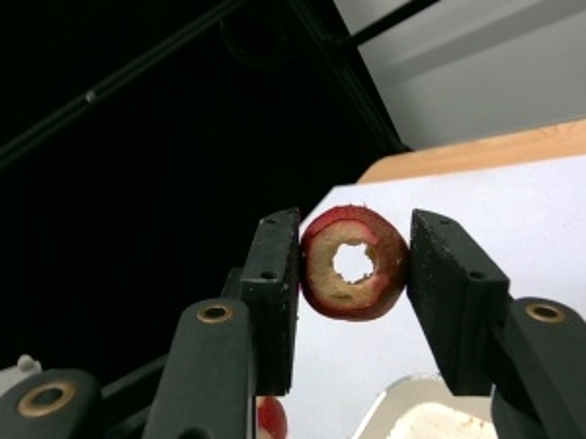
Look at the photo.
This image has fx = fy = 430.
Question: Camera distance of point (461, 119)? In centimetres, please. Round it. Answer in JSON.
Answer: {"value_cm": 161}

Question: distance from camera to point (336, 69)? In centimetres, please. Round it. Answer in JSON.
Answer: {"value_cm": 142}

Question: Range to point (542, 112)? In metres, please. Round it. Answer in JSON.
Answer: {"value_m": 1.38}

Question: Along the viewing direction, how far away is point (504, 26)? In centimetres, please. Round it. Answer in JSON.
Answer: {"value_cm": 130}

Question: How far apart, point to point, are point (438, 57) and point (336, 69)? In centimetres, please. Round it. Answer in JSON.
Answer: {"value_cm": 41}

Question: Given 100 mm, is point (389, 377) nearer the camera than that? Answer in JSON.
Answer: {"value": false}

